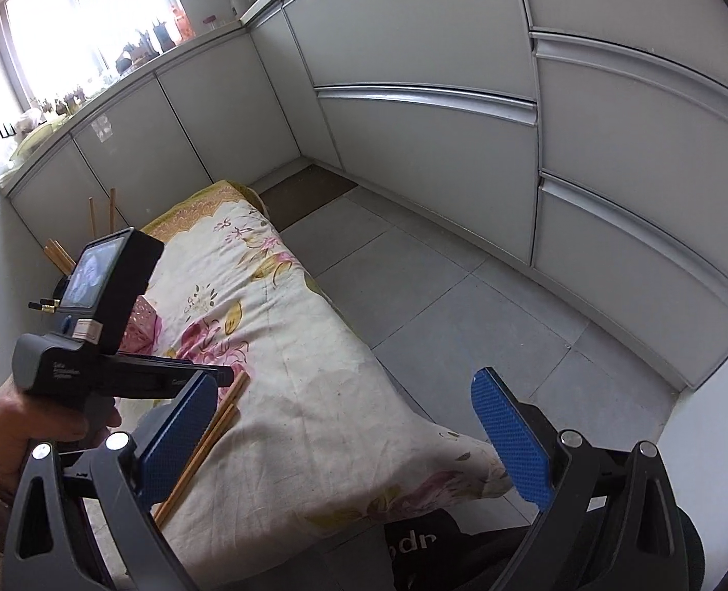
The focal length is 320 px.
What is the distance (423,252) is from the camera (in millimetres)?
810

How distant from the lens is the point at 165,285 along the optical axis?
1.518ft

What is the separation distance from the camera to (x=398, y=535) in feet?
1.213

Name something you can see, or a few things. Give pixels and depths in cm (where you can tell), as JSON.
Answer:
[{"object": "chopsticks", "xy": [212, 435]}, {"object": "grey tiled floor", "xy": [454, 284], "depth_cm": 71.1}, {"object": "pink holder", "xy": [143, 328], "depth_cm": 36.3}, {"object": "cloth", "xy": [299, 357], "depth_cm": 28.9}]

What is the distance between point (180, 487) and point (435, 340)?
1.723ft

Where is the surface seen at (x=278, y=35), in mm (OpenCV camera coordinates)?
(-261, -835, 735)

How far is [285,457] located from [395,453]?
3.48 inches

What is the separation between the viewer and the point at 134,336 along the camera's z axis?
14.01 inches

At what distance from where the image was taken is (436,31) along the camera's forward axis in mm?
373

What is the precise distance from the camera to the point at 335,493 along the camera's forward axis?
19.6 cm

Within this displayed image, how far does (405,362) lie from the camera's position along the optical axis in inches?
24.21

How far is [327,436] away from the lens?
0.229m

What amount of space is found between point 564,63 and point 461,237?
1.701 feet

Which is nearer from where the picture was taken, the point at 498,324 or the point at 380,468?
the point at 380,468

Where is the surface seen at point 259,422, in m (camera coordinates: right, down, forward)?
(-0.090, 0.113, 0.252)

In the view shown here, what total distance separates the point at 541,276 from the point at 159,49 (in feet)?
6.170

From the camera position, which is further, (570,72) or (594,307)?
(594,307)

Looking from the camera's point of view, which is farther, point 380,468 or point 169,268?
point 169,268
